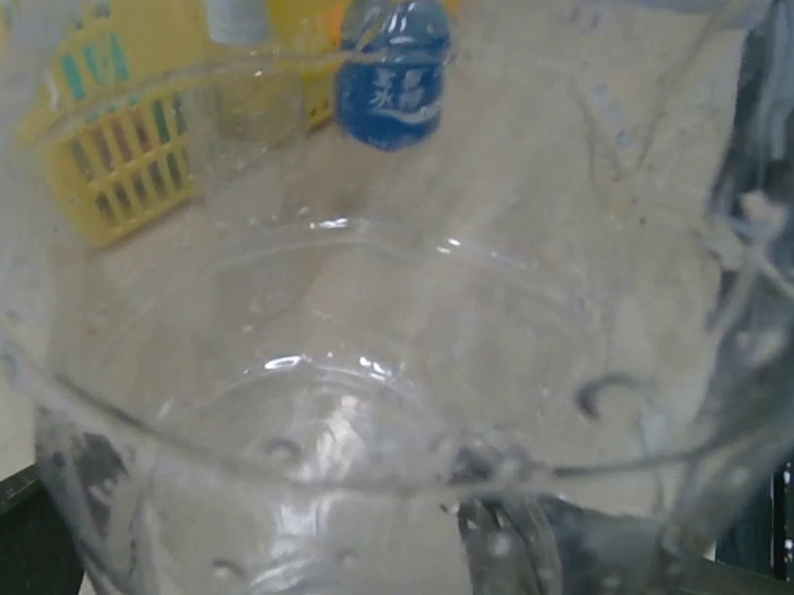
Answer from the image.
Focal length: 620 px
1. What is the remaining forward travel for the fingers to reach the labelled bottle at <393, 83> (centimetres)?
25.5 cm
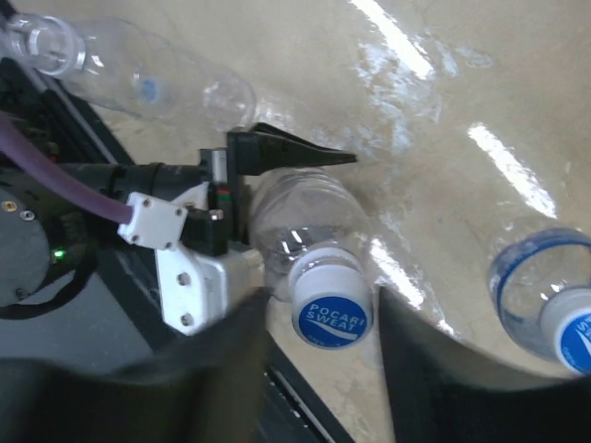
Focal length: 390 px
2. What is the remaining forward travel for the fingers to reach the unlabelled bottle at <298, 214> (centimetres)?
4.7 cm
